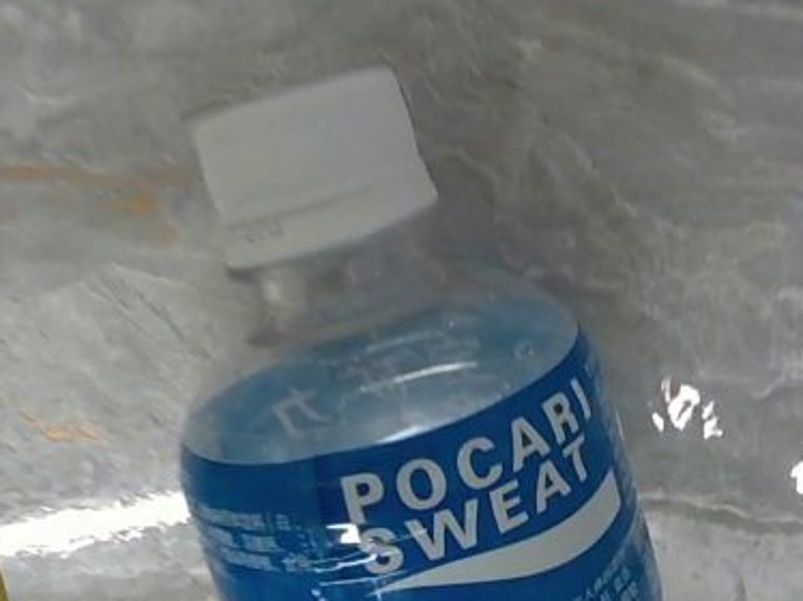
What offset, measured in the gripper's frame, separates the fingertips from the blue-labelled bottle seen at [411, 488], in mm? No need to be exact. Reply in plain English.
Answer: For the jaws to reach the blue-labelled bottle, they need to travel 0 mm to the left, 5 mm up and 8 mm forward.
